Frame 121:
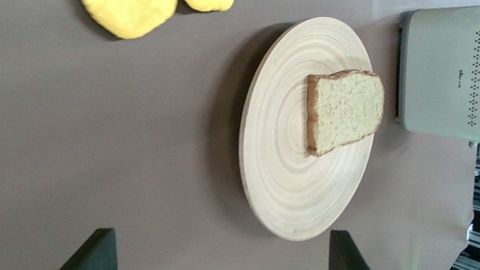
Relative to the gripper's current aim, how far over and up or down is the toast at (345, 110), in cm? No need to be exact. 16 cm right / 4 cm up
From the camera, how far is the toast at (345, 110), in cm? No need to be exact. 53 cm
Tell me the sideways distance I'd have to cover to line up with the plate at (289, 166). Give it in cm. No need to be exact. 7 cm right
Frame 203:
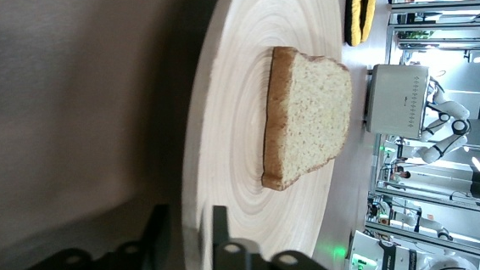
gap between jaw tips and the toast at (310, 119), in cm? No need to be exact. 18 cm
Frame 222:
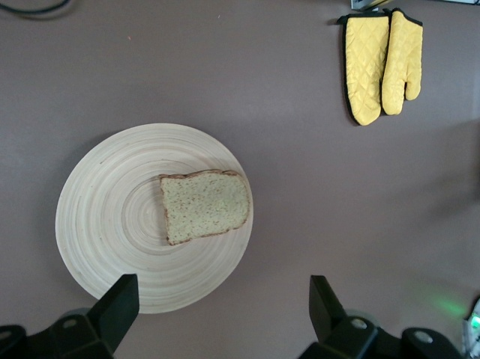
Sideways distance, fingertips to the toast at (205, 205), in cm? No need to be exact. 5 cm left
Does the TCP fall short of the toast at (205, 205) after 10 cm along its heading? yes
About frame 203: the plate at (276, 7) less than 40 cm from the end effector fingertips yes
